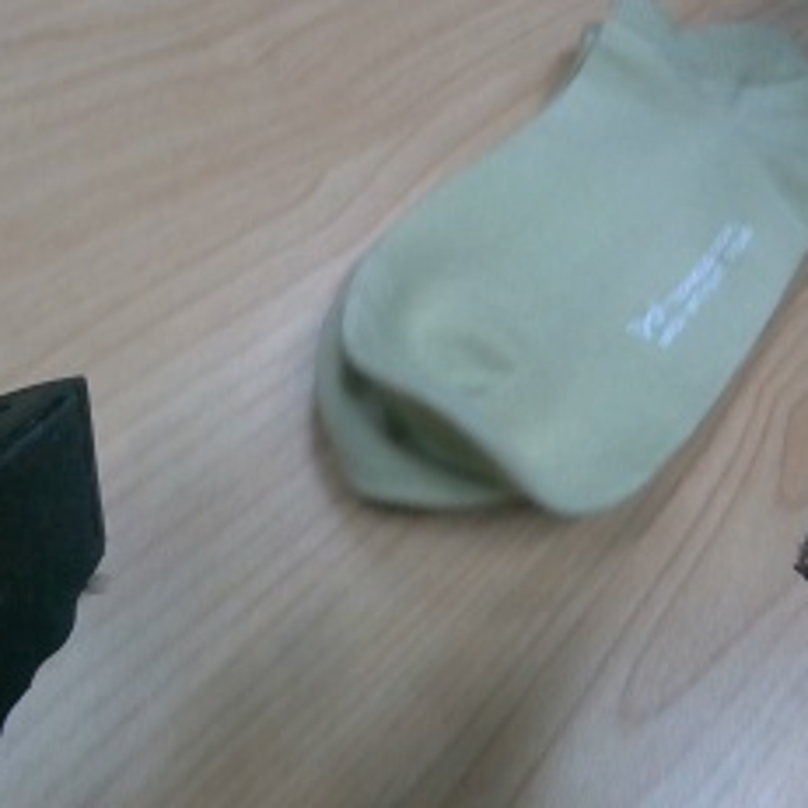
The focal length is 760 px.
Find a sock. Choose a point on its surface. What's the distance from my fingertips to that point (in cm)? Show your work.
Where the fingertips would meet: pixel (449, 439), depth ≈ 11.4 cm
Sock: pixel (557, 306), depth ≈ 17.6 cm
Ahead = object depth - fingertip depth = 17.6 - 11.4 = 6.2 cm
Right of the fingertips ≈ 3.0 cm
Down from the fingertips ≈ -2.7 cm
Straight-line distance = √(ahead² + right² + down²) = √(6.2² + 3.0² + (-2.7)²) = 7.4 cm
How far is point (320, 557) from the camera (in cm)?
13.8
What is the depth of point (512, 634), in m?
0.134
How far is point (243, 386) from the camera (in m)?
0.157
